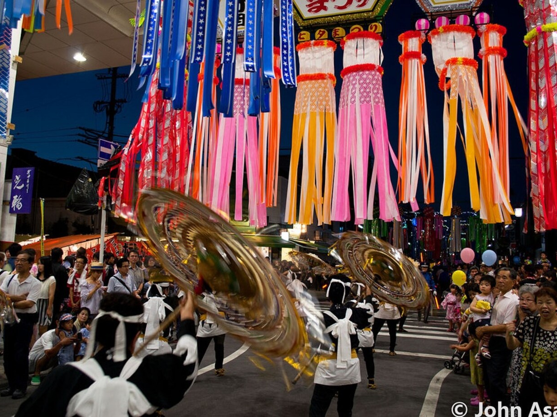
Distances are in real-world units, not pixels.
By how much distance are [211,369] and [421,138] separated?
458 cm

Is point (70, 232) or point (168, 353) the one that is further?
point (70, 232)

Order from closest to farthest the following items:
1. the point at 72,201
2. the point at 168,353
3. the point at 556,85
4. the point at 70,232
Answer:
the point at 168,353
the point at 556,85
the point at 72,201
the point at 70,232

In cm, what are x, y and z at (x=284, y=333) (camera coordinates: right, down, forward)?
(2, 52, 194)

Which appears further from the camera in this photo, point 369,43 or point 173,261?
point 369,43

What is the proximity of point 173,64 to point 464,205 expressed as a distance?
43619mm

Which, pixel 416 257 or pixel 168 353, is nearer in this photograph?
pixel 168 353

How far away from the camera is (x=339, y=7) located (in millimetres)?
7305

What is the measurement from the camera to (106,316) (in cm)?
198

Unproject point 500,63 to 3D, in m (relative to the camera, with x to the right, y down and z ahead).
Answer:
(3.09, -2.03, 6.58)

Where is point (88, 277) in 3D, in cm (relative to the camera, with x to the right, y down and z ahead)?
(-284, 103, 699)

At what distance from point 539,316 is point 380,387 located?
335 cm

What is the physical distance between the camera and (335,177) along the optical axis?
6710mm

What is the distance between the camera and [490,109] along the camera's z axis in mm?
7067

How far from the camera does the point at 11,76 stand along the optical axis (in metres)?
10.7

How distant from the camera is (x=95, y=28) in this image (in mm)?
11166

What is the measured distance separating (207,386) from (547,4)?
21.1 feet

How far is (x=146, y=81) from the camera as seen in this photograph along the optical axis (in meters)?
6.14

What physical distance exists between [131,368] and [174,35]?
4.03 metres

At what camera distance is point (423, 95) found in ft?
22.5

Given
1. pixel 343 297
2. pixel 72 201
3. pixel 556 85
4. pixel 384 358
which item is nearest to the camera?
pixel 343 297

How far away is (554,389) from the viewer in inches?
100

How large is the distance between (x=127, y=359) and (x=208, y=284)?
524mm
